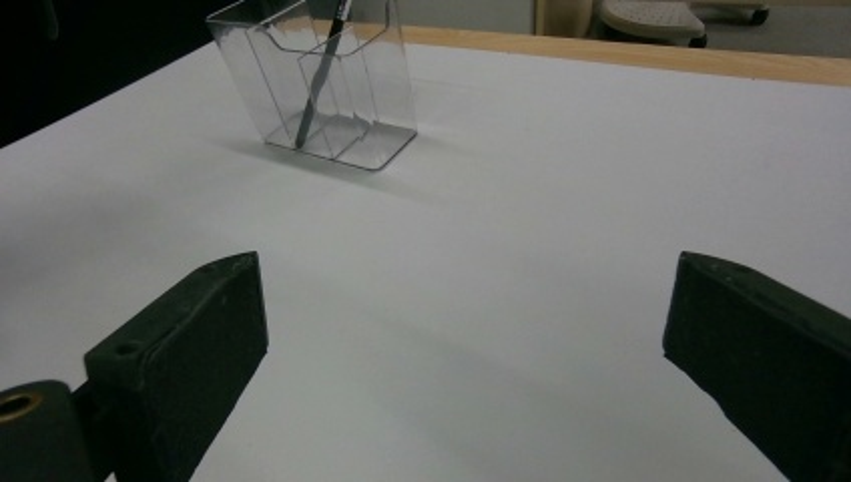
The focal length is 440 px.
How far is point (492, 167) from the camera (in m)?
0.300
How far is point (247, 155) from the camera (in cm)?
35.8
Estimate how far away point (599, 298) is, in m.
0.214
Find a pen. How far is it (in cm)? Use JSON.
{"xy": [306, 125], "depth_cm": 31.8}
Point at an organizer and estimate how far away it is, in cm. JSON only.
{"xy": [292, 73], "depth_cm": 28.7}
